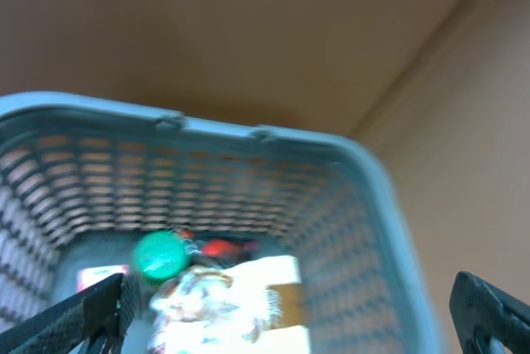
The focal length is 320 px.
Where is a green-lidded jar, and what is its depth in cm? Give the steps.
Location: (160, 257)
Edges: (144, 238), (176, 275)
Size in pixels = √((176 - 144)² + (275 - 238)²) = 49 px
Physical size ≈ 6.6 cm
Distance = focal length · physical size / size in pixels = 320 · 6.6 / 49 = 43.1 cm
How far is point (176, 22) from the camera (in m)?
0.42
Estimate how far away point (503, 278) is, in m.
0.56
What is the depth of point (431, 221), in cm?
69.3
